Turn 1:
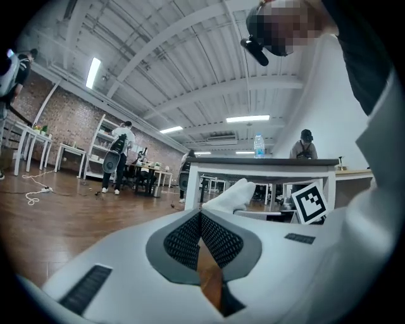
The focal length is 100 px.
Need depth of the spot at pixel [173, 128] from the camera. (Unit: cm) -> 348
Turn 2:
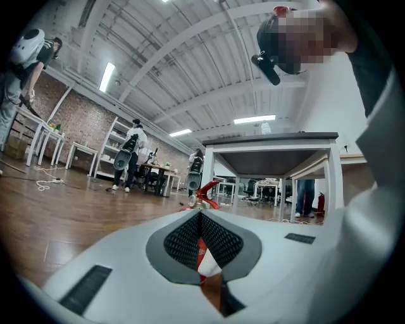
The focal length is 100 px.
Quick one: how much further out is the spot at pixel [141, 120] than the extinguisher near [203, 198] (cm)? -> 329
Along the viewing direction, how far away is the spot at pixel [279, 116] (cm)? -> 266
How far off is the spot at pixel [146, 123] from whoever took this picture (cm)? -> 373
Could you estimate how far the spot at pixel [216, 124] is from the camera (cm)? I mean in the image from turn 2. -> 393
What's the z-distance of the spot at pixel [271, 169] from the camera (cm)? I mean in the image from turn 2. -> 90
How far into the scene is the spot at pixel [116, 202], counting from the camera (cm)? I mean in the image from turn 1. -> 123
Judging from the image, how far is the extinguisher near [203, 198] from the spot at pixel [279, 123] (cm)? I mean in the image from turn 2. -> 405
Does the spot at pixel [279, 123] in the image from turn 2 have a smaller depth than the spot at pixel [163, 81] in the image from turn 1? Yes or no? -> No
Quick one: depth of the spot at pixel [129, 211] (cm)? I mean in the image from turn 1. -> 111
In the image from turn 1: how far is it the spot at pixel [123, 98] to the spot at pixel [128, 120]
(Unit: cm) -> 88
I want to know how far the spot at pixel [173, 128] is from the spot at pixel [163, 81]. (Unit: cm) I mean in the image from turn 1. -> 171
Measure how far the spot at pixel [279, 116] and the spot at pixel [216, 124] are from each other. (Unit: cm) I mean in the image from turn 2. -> 244
